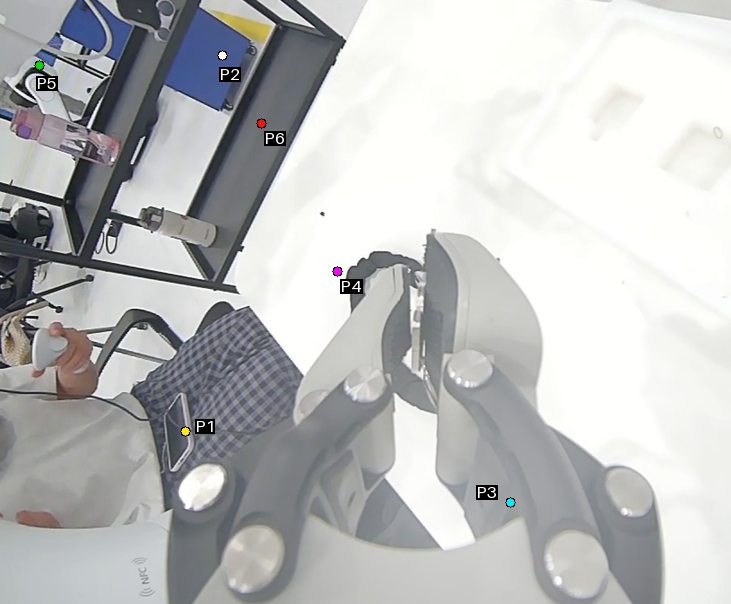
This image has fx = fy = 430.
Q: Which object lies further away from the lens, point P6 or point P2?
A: point P2
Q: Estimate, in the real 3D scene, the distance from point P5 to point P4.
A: approximately 3051 millimeters
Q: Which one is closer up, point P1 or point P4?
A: point P4
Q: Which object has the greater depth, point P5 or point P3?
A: point P5
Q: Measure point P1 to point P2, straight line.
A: approximately 1794 millimeters
